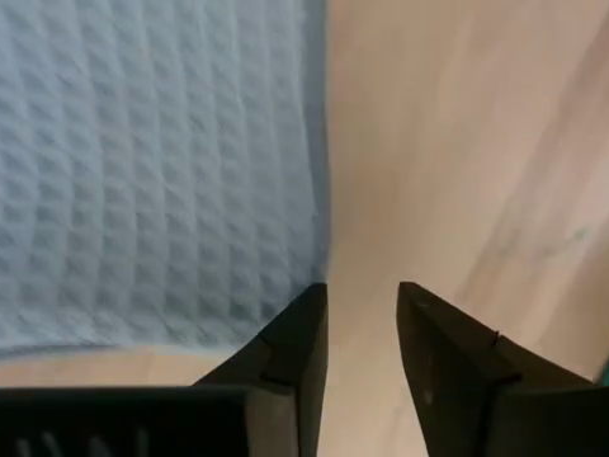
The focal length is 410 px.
Question: Any idea how far point 194,86 is from point 231,238? Measure in cm. Answer in a sentence.
Answer: The straight-line distance between point 194,86 and point 231,238 is 4.5 cm.

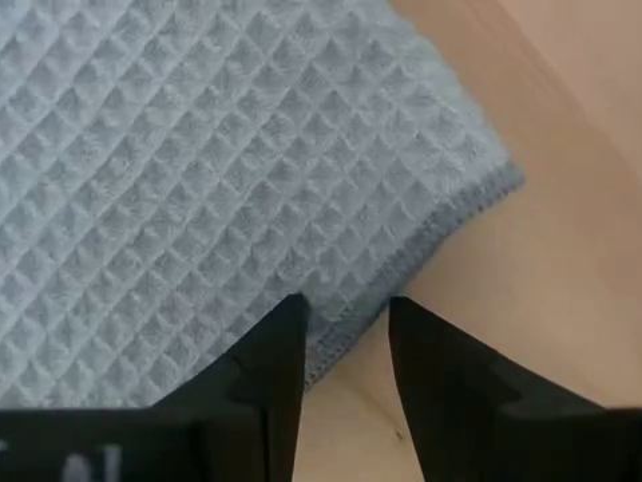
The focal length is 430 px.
Question: Any idea how far point 133,58 is from point 22,442? Measure in cm. Answer in a sentence.
Answer: The straight-line distance between point 133,58 and point 22,442 is 8.0 cm.

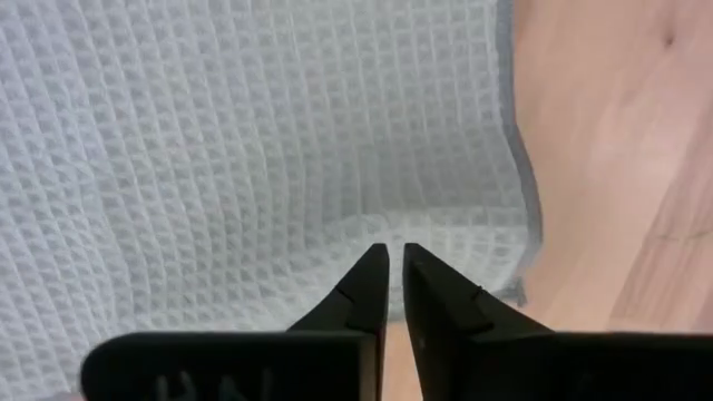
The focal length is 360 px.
Question: Any idea how far point 441,35 is from point 341,25? Measure in cm. Answer in a sentence.
Answer: The straight-line distance between point 441,35 and point 341,25 is 4.1 cm.

